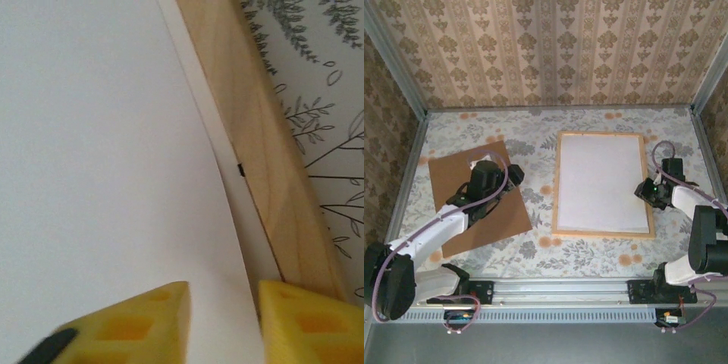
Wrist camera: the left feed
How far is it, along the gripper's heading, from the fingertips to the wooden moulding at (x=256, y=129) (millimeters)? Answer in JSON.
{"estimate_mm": 19}
